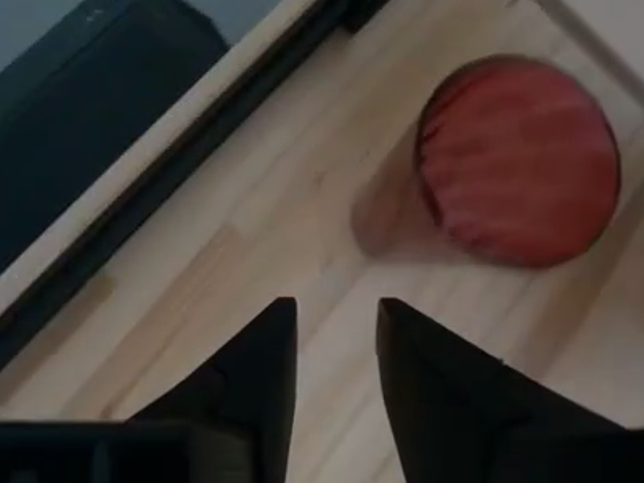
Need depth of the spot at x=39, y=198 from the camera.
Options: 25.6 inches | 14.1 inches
25.6 inches
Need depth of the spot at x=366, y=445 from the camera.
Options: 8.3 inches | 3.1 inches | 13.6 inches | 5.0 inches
13.6 inches
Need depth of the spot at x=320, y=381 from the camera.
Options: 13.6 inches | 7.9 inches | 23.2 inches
13.6 inches
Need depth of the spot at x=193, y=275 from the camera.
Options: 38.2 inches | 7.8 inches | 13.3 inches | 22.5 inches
13.3 inches
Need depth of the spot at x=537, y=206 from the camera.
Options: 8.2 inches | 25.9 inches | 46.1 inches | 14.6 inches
8.2 inches
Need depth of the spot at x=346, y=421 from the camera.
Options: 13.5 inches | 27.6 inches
13.5 inches
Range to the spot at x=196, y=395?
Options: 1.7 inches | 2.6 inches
2.6 inches
